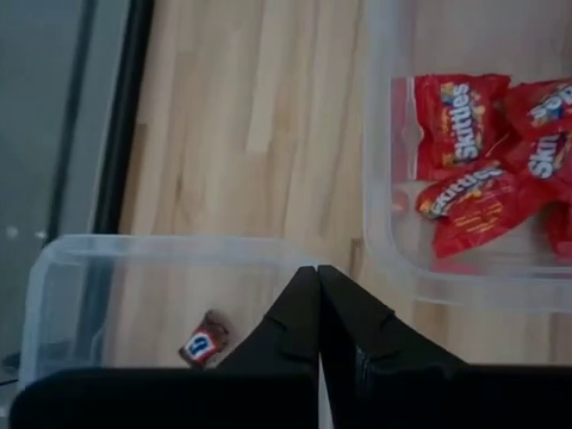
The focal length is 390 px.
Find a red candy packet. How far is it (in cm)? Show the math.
Location: (461, 123)
Edge pixels: (461, 74), (461, 165)
Span in the image = 165 - 74 = 91 px
True span ≈ 6.8 cm
Distance from the camera = focal length × true span / span in the image = 390 × 6.8 / 91 = 29.1 cm
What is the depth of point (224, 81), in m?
0.378
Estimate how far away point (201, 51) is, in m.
0.391
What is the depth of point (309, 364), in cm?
5.8
